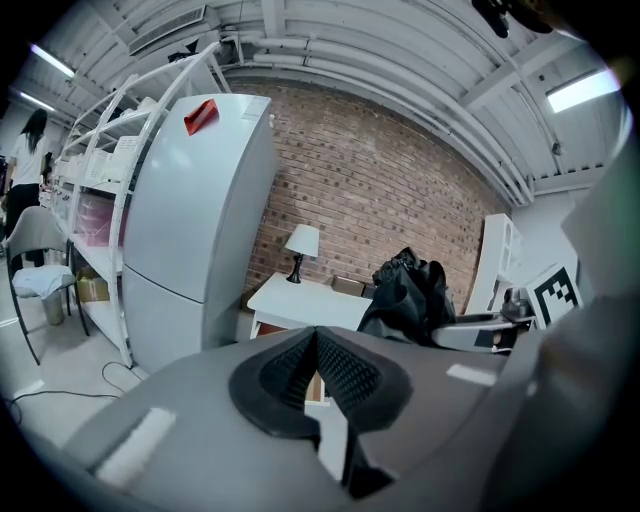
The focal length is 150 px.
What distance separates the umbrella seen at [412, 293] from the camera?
6.2 in
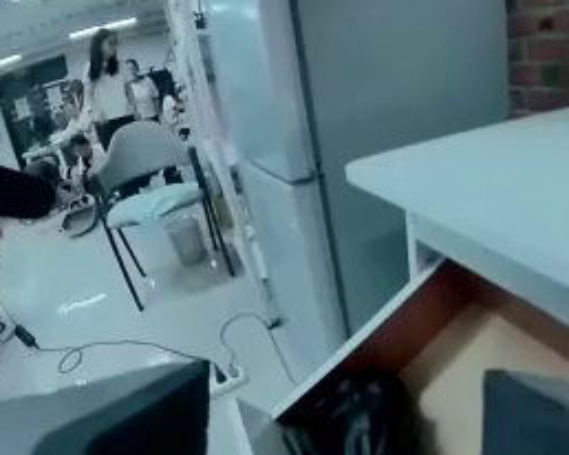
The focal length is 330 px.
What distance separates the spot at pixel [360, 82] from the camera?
18.8 in
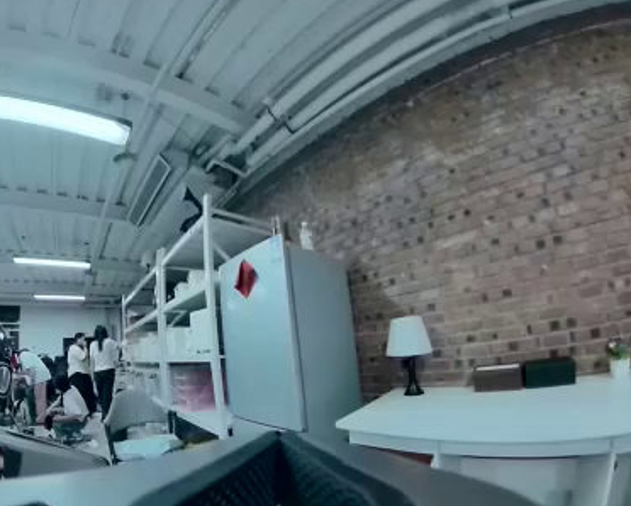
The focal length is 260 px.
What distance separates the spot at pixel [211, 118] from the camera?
70.9 in
